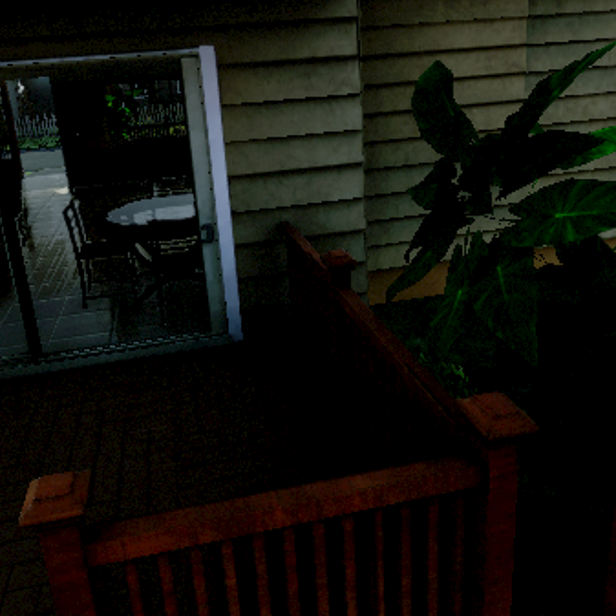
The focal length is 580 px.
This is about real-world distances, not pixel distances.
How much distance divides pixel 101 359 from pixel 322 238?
1.84 metres

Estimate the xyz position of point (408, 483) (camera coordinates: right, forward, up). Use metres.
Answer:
(0.26, 1.65, -0.46)

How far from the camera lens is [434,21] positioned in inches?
197

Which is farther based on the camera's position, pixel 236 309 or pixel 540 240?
pixel 236 309

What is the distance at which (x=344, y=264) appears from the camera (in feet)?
9.45

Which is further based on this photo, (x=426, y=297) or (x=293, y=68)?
(x=426, y=297)

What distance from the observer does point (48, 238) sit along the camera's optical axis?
299 inches

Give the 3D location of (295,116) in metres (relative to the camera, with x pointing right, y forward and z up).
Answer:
(-0.10, 3.95, 1.35)

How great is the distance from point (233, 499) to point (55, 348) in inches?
135

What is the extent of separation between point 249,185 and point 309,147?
509 mm

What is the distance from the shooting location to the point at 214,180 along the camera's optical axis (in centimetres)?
398

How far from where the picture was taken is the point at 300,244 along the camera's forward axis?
3.68 meters

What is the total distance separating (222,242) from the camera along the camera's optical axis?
4.16 meters

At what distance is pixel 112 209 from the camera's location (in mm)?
5419

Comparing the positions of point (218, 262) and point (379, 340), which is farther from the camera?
point (218, 262)

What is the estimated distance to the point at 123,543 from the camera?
1.49 meters

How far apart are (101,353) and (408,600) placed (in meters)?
3.05

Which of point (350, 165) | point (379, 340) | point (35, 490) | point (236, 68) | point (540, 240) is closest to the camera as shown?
point (35, 490)

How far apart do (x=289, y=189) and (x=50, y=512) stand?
3107 millimetres

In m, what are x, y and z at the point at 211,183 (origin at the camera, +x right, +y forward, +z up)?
(-0.69, 3.98, 0.88)

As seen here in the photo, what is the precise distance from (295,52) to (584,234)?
274 centimetres

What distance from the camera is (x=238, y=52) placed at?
3.70 meters

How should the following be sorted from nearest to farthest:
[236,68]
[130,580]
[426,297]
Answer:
[130,580] → [236,68] → [426,297]
